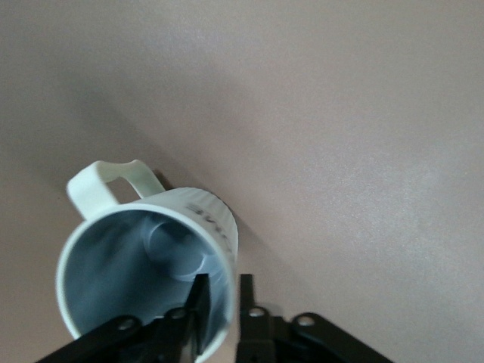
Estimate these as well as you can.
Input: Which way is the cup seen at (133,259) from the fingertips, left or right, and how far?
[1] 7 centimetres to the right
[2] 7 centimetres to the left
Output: 2
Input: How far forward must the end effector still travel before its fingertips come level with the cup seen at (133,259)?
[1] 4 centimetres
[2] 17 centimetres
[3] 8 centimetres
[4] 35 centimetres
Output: 1
